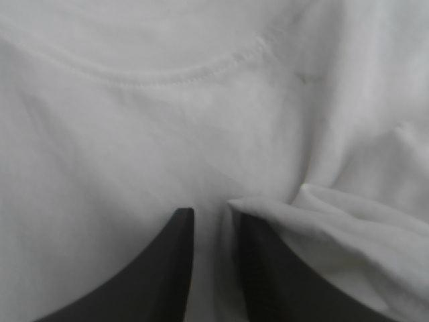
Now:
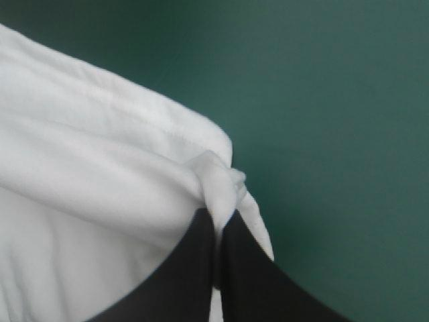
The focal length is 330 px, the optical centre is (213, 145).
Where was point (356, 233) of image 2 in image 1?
out of view
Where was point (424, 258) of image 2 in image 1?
out of view
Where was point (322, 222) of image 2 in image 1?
out of view
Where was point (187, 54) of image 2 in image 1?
out of view
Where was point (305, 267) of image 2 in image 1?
out of view
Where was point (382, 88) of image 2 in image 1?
out of view
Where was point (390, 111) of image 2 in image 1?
out of view
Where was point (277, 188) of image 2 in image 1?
out of view
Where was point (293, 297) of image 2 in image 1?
on the gripper
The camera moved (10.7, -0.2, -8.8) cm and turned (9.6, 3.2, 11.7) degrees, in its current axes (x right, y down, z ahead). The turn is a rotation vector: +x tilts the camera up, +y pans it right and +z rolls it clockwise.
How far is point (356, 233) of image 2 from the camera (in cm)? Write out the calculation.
Match in image 1: out of view, so can't triangulate
Depth ≈ 18.8 cm
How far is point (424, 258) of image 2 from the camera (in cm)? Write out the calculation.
Match in image 1: out of view, so can't triangulate
Depth ≈ 18.3 cm
